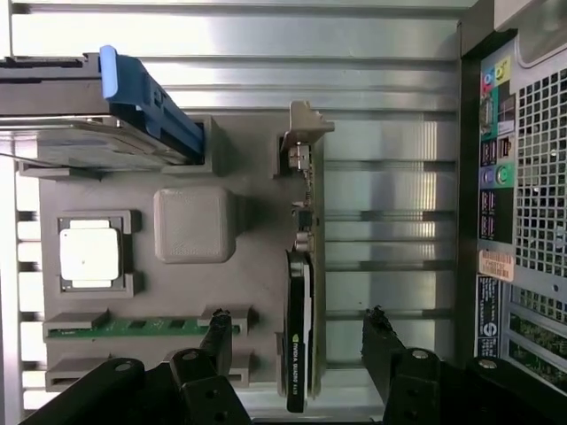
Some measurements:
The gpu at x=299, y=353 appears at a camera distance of 19.6 cm.
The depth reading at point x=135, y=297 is 26.8 cm.
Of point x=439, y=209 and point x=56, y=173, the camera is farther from point x=439, y=209.
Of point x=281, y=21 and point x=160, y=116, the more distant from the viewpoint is point x=281, y=21.
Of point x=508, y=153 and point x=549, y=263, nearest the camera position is point x=549, y=263.
